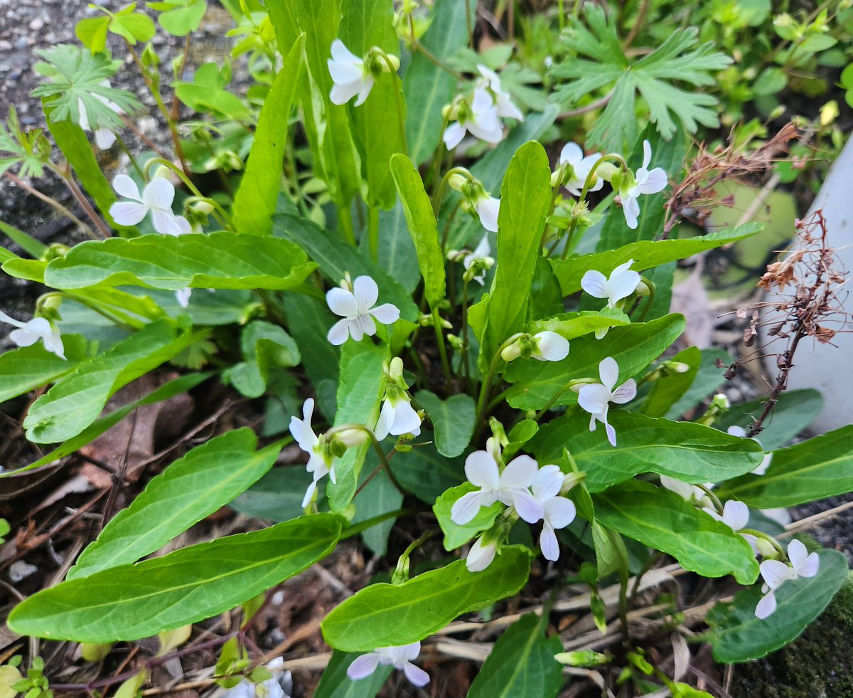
what depth is the surface at (110, 477) at
=> 24.0 cm
what depth is the white violet flower near (310, 449) at
=> 17.3 cm
what depth is the lance-shaped green leaf near (175, 585) at
=> 18.0 cm
